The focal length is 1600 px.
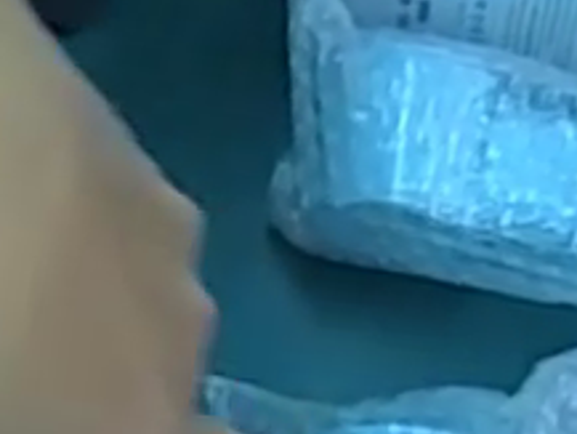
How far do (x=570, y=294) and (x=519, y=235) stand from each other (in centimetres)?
2.6

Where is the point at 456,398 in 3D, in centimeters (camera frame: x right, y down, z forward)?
(5.1, 5.5, 48.4)

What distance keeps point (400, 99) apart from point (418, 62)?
1.7cm

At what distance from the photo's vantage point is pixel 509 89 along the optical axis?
504mm

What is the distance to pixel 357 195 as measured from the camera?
506mm

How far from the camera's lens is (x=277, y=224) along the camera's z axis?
53.7 centimetres

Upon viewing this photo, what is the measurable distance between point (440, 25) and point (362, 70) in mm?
49

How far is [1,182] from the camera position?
0.241 m

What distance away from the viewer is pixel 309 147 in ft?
1.683

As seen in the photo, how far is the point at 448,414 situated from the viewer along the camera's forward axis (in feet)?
1.562

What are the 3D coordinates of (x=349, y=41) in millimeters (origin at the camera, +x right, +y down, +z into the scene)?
(19, -55, 505)

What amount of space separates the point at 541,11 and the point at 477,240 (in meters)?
0.084

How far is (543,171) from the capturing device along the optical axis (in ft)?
1.632

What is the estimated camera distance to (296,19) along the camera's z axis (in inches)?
20.11

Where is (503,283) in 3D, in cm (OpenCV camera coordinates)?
(6.9, 2.1, 51.6)

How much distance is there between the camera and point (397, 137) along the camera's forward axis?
0.497 metres
